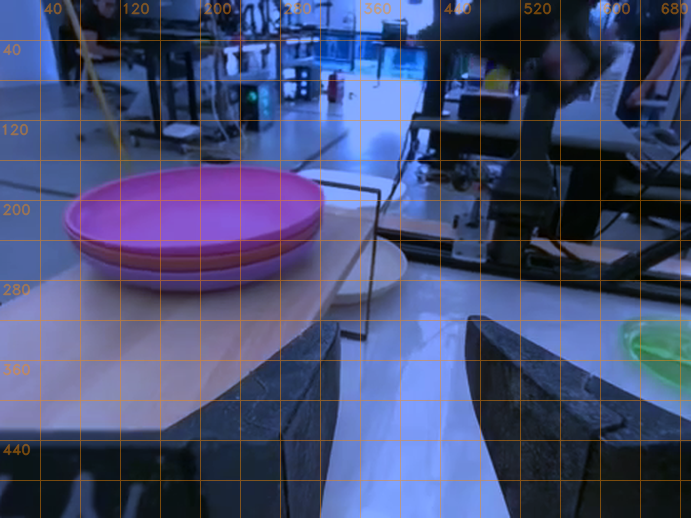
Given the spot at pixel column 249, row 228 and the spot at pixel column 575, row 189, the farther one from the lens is the spot at pixel column 575, row 189.
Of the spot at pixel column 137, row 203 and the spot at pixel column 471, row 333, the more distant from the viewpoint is the spot at pixel column 137, row 203.
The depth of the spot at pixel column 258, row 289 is 34.8 centimeters.
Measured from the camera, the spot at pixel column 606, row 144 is 88.5 centimeters away.
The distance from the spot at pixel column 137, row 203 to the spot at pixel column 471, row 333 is 35.4 centimeters.
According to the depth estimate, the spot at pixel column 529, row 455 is 7.3 centimeters from the camera.
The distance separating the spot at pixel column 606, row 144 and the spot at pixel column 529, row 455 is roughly 97.6 centimeters.
